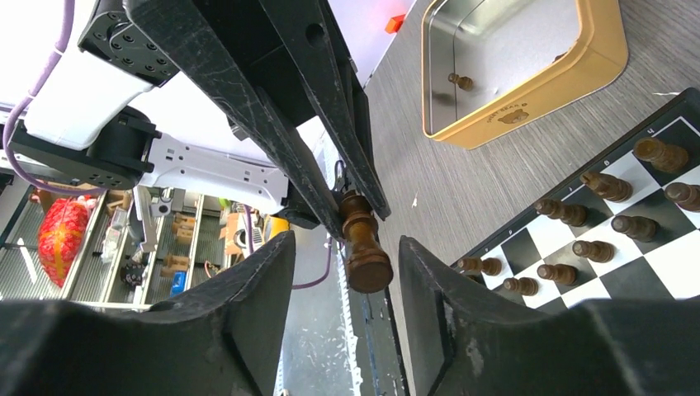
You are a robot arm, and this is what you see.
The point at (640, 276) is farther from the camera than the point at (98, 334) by 7.4 in.
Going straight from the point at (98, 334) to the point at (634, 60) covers 14.0 in.
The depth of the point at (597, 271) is 9.8 in.
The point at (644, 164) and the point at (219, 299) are 10.9 in apart.
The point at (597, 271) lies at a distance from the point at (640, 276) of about 1.0 in.
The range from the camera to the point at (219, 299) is 3.0 in.
